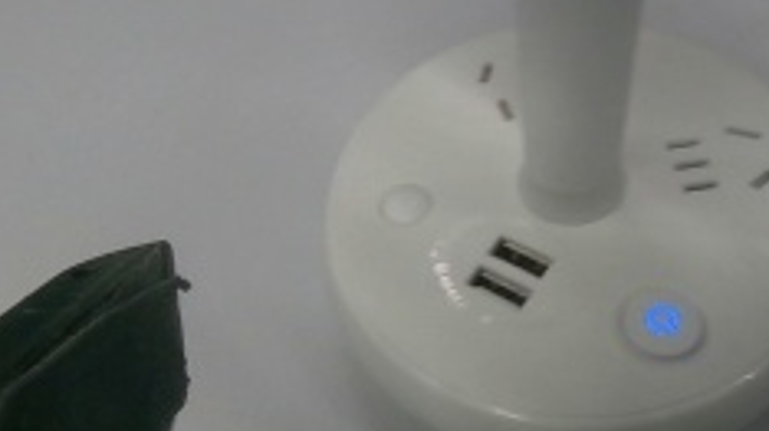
Give me the depth of the round button located at (662, 320). (in m) Roughly is fine. Format: JSON
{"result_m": 0.14}
Determine whether the round button located at (662, 320) is narrower than 0.03 m. Format: JSON
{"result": true}
